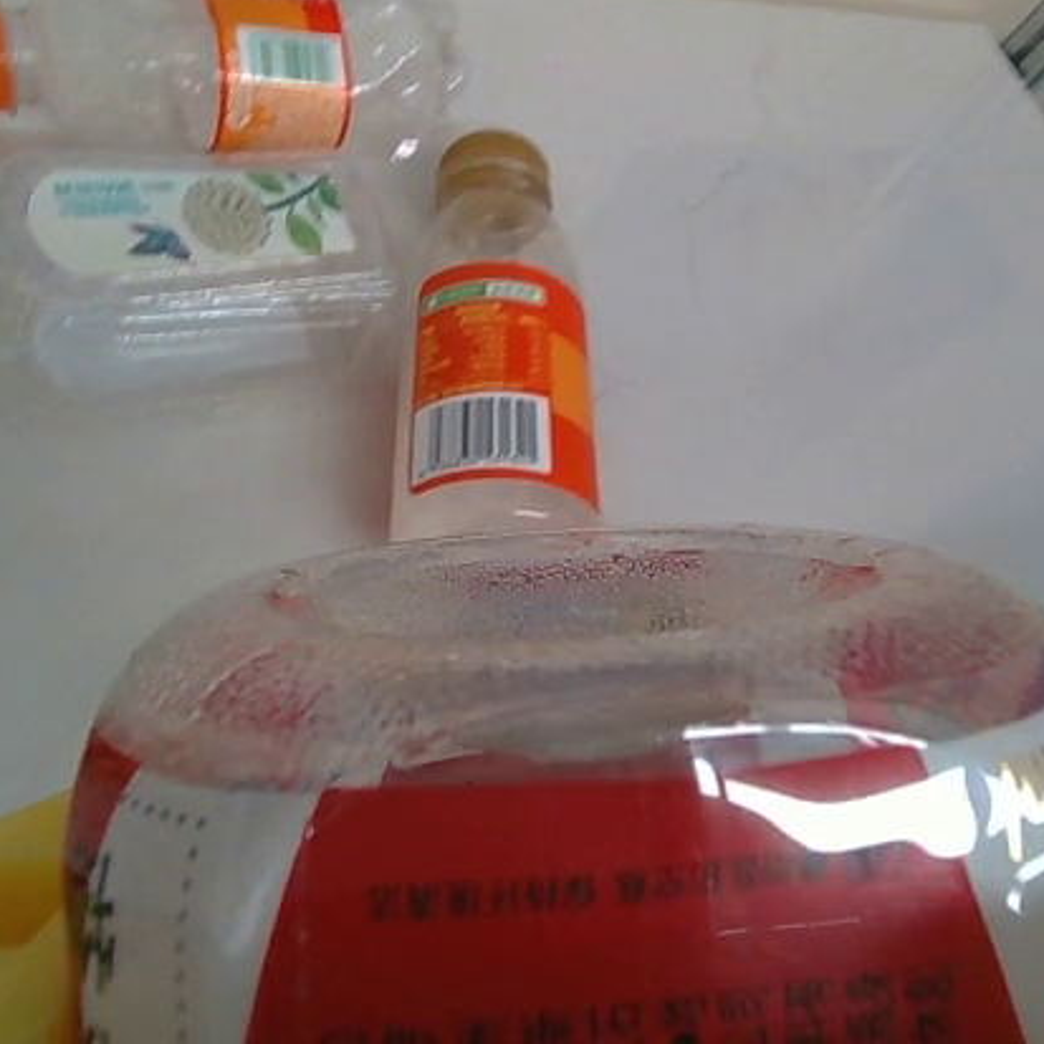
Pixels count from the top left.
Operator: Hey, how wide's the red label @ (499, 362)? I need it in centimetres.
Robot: About 4.8 centimetres.
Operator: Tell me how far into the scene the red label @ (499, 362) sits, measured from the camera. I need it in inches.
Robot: 10.7 inches or so.
